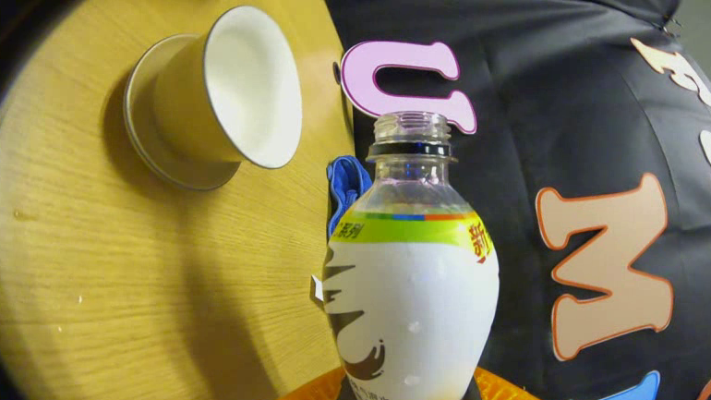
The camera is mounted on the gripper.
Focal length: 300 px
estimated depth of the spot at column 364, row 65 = 60 cm
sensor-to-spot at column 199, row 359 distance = 13 cm
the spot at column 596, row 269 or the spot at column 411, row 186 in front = the spot at column 411, row 186
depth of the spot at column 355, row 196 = 44 cm
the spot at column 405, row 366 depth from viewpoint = 8 cm
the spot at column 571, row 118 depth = 54 cm
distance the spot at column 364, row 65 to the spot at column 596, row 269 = 68 cm
